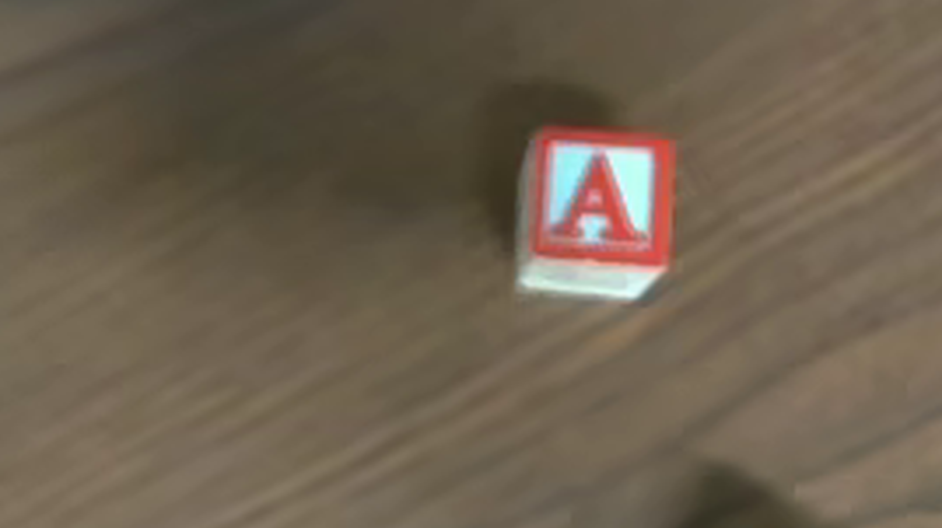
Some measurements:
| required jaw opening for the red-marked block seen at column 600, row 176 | 3.2 centimetres. |
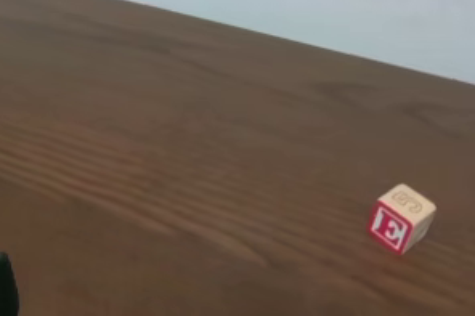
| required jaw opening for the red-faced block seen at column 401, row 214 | 3.8 centimetres. |
